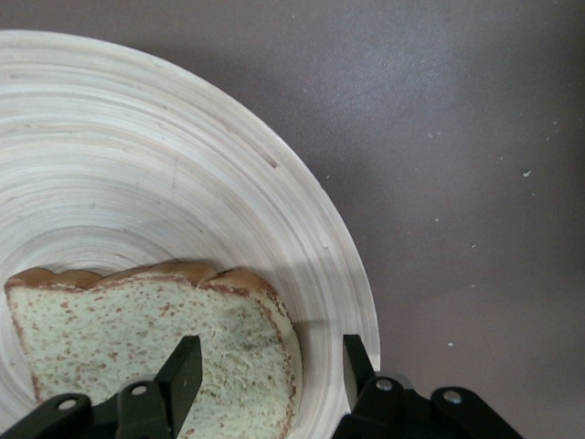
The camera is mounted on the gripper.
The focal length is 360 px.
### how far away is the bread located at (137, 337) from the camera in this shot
178 millimeters

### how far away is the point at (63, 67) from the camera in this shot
142 millimeters

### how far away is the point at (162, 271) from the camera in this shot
176 millimeters

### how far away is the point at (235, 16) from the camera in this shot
177 millimeters

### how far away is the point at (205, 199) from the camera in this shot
168 millimeters

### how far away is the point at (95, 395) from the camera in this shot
186 millimeters

